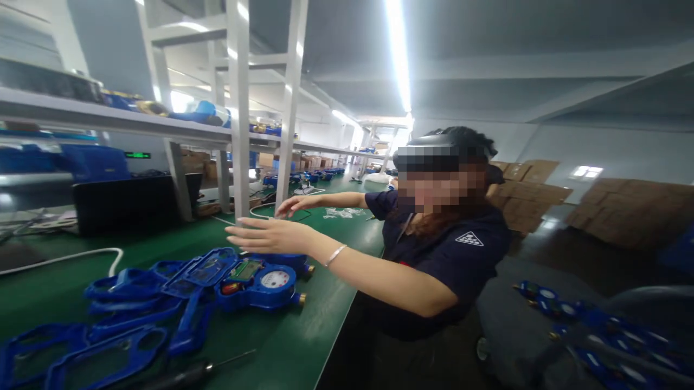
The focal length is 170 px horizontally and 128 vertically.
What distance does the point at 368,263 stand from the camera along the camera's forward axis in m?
0.274

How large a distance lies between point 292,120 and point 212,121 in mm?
222

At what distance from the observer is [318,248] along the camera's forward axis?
311 mm

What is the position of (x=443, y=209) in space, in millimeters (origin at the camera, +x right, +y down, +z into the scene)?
(257, 46, 422)

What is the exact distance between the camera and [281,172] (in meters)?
0.627

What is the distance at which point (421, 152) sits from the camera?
17.62 inches

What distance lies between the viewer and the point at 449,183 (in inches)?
16.31

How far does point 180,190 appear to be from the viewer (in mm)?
683

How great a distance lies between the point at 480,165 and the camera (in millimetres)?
385

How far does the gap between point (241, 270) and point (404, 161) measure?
1.723 ft

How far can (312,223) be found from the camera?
837mm

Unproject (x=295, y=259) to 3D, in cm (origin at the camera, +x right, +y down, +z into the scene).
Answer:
(-11.8, 23.1, 46.3)

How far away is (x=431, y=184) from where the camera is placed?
43.7cm

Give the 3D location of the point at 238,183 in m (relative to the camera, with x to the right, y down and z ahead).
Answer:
(-0.304, -0.049, 0.518)

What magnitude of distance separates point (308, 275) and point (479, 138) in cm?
62.3
